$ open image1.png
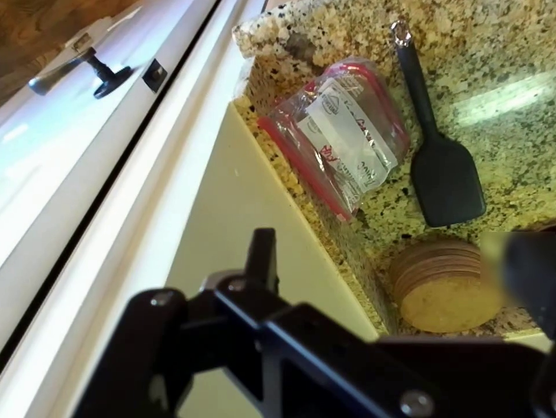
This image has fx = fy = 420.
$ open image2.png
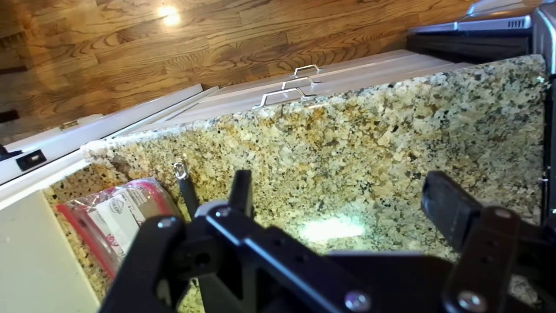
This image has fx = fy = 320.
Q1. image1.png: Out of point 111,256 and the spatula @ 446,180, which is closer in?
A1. point 111,256

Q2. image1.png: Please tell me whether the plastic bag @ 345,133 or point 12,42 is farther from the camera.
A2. point 12,42

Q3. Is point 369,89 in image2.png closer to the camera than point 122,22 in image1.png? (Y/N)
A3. Y

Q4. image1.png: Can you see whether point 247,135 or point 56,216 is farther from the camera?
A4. point 247,135

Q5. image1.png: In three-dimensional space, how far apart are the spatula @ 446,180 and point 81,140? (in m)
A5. 0.495 m

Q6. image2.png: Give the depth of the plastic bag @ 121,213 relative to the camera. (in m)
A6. 0.545 m

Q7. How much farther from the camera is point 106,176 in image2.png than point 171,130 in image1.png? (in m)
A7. 0.139 m

